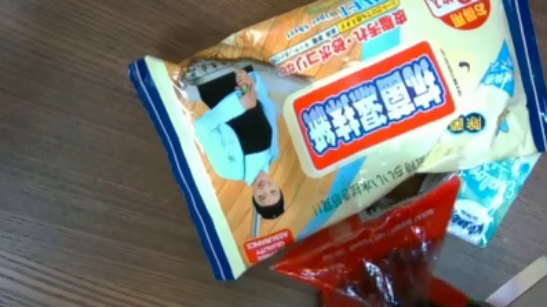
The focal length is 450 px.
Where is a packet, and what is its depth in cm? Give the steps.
Position in the image: (376, 88)
Endpoints: (175, 173), (532, 31)
Size in pixels = √((532 − 175)² + (173 − 31)²) = 384 px
Real size ≈ 21.7 cm
Distance = focal length × real size ÷ size in pixels = 450 × 21.7 ÷ 384 = 25.4 cm
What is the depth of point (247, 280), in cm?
29.9
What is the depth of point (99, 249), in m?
0.278
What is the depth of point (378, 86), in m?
0.243
